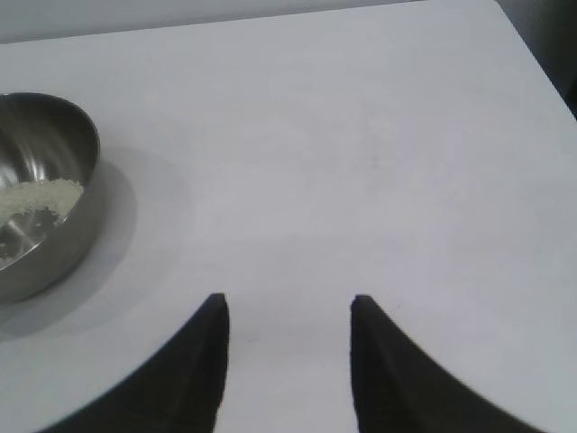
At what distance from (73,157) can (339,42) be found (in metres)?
0.337

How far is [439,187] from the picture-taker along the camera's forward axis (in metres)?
0.413

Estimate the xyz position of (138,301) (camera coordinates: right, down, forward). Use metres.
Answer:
(-0.121, 0.076, 0.369)

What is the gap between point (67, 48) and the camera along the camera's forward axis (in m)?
0.632

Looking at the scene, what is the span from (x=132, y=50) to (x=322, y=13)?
25.7cm

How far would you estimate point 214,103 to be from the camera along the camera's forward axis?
20.69 inches

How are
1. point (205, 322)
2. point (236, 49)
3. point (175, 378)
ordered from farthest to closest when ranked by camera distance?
point (236, 49) > point (205, 322) > point (175, 378)

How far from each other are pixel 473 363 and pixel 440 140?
21.9 cm

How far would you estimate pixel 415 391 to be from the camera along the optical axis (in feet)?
0.255

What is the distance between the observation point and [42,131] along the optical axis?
44.7 cm

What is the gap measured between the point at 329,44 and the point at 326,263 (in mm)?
320

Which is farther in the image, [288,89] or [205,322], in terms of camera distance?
[288,89]

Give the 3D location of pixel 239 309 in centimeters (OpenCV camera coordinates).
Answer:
(-4.0, 7.9, 35.6)

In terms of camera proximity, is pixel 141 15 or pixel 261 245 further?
pixel 141 15

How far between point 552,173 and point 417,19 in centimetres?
28.5

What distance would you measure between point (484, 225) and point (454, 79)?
0.651 ft

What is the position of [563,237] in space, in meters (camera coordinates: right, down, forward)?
(0.215, 0.025, 0.369)

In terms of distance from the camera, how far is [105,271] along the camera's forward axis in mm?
391

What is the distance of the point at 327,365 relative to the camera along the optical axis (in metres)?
0.323

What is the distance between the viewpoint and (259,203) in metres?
0.423

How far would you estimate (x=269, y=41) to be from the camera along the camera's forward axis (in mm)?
597

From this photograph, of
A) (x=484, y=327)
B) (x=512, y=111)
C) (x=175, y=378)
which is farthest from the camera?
(x=512, y=111)

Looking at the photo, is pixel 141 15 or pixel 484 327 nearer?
pixel 484 327
